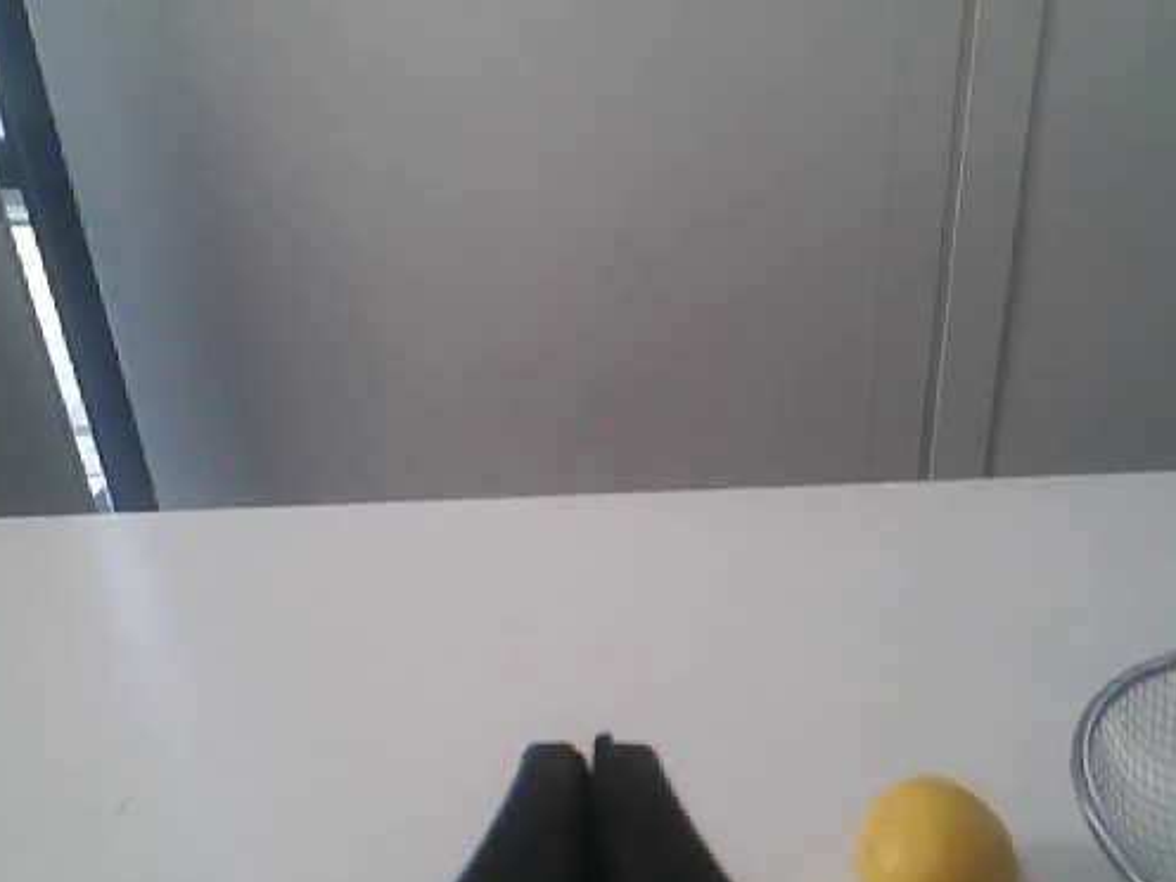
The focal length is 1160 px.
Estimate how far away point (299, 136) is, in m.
1.018
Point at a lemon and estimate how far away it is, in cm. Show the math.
Location: (935, 861)
Edge pixels: (854, 865), (1018, 865)
Size in pixels = 1018 − 854 = 164 px
Physical size ≈ 5.5 cm
Depth = focal length × physical size ÷ size in pixels = 1160 × 5.5 ÷ 164 = 38.9 cm
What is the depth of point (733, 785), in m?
0.513
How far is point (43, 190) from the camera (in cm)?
102.8
